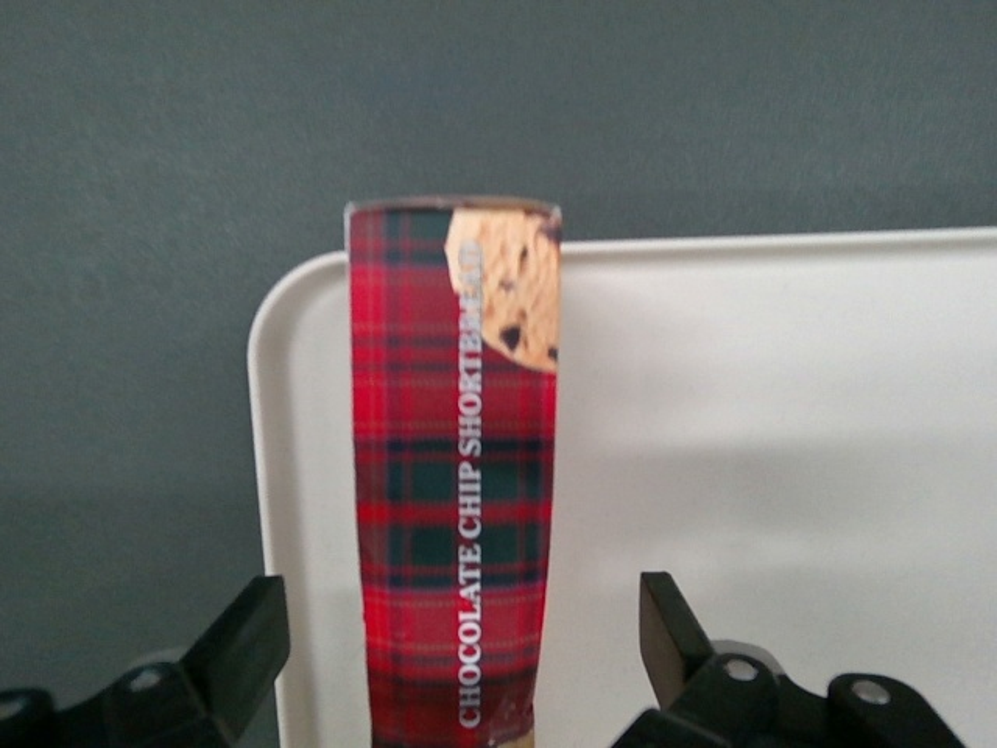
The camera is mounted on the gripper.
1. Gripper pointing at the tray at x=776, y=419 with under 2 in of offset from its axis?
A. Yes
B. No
B
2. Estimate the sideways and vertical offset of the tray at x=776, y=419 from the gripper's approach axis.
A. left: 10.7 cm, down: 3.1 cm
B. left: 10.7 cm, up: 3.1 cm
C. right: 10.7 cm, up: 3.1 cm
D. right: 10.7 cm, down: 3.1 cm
C
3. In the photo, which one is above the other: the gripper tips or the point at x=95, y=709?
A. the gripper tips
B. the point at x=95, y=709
A
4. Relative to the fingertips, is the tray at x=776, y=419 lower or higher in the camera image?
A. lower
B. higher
B
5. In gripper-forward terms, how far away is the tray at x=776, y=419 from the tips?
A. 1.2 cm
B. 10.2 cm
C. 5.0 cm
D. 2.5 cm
C
